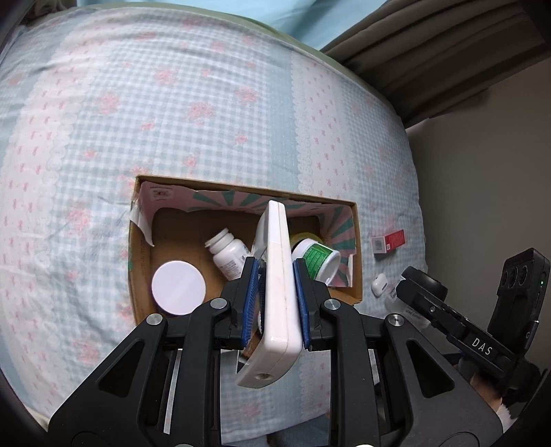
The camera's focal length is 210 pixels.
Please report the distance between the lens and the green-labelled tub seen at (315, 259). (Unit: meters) 0.299
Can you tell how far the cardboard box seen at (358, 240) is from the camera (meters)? 0.335
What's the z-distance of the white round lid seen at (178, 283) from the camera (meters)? 0.235
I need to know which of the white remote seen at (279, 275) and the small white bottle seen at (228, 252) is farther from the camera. small white bottle
